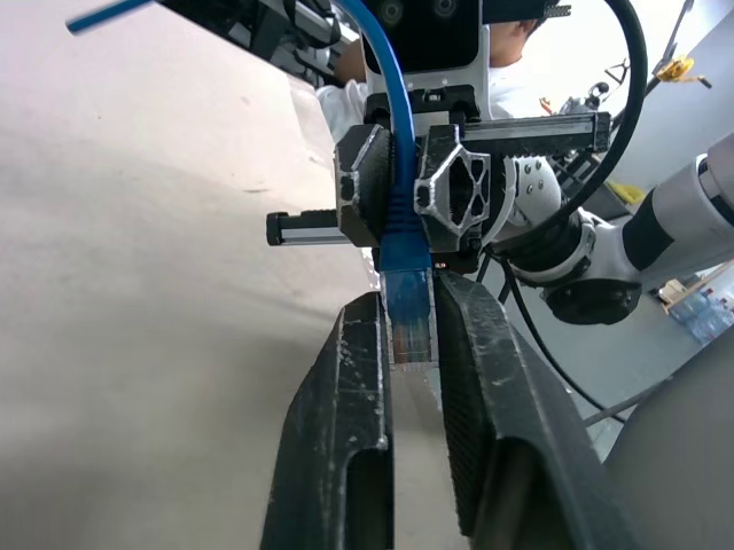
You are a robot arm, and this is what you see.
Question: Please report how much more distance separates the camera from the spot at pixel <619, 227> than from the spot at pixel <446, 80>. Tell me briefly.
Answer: Something like 15.1 cm.

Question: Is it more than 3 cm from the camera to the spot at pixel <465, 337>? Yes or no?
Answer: Yes.

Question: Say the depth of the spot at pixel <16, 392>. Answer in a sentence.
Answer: It's roughly 14.4 cm from the lens.

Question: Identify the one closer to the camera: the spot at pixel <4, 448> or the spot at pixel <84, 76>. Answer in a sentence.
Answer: The spot at pixel <4, 448> is nearer.

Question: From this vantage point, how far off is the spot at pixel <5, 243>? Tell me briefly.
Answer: 18.1 cm or so.

